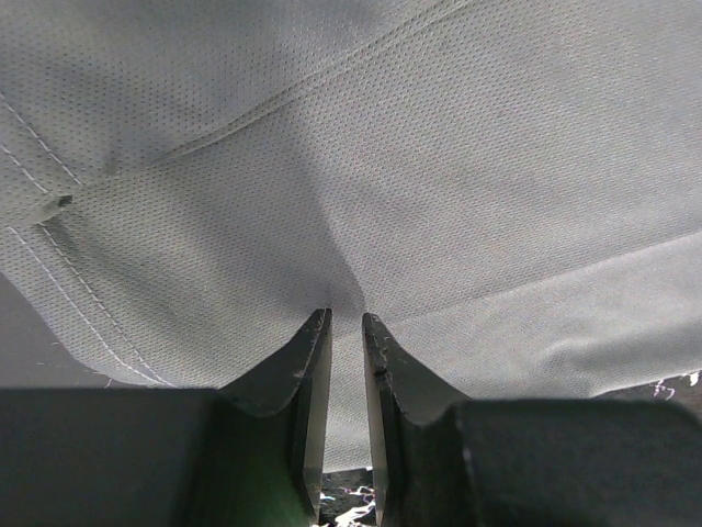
In this image, the depth of the spot at (24, 22) is roughly 92mm.
The camera is separated from the spot at (78, 138) by 105mm.
From the viewpoint of this photo, the spot at (244, 380) is 86mm away.
